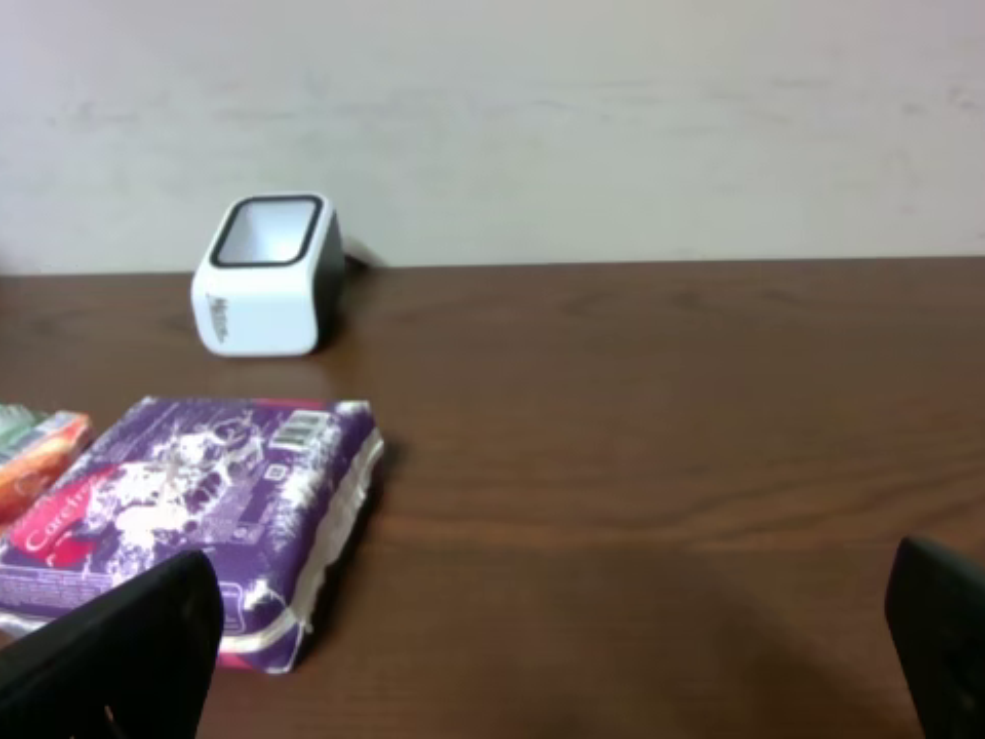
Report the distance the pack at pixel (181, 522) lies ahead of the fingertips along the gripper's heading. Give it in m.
approximately 0.137 m
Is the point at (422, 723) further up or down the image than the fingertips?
down
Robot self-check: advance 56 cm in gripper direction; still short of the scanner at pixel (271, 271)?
no
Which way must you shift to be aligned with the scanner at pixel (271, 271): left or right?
left
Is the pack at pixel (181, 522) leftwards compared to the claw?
yes
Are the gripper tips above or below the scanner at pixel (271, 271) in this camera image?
below
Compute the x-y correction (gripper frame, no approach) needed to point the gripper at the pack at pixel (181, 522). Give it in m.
0.142 m to the left; 0.091 m down
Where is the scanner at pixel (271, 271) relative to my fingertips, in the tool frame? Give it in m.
0.188 m to the left; 0.059 m down; 0.369 m forward
